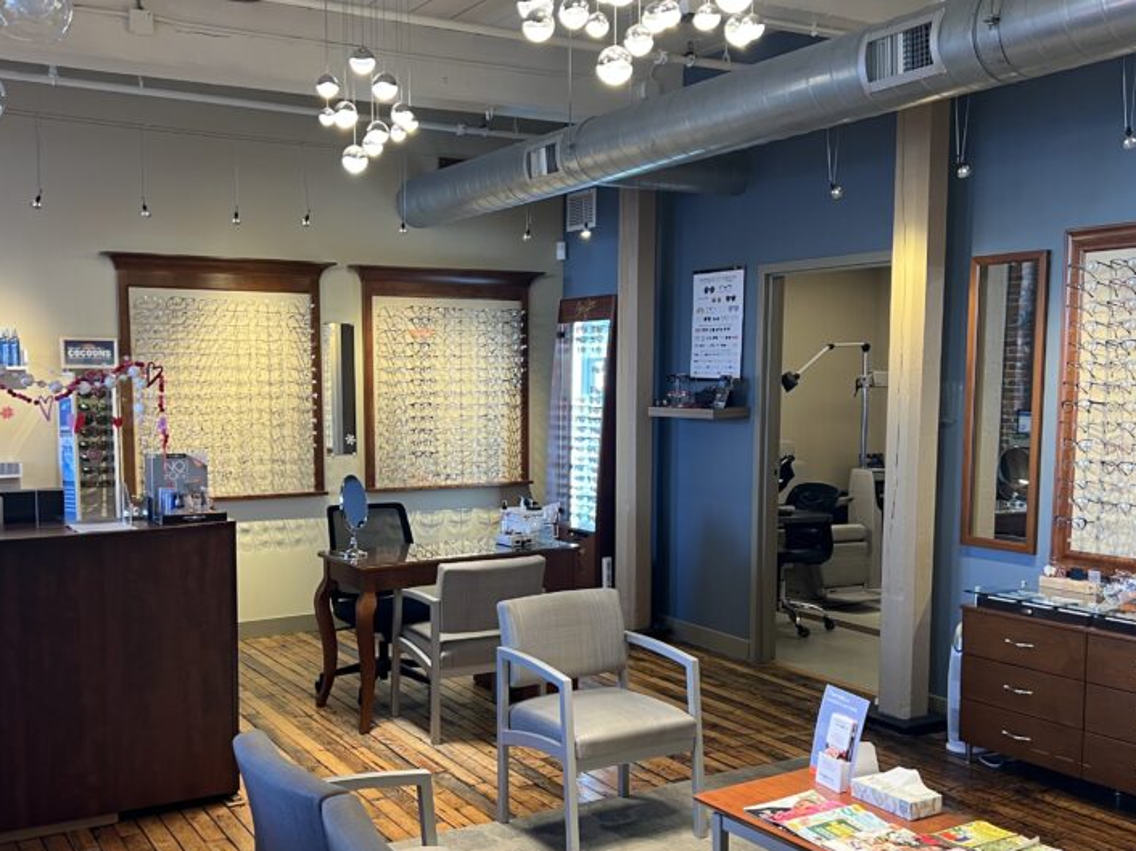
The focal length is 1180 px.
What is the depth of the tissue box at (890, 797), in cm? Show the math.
Edge pixels: (855, 776), (941, 812)
Actual size ≈ 27.8 cm
Size in pixels = sqrt((941 - 855)^2 + (812 - 776)^2) = 93 px
Distance = focal length * actual size / size in pixels = 1180 * 27.8 / 93 = 352.7 cm
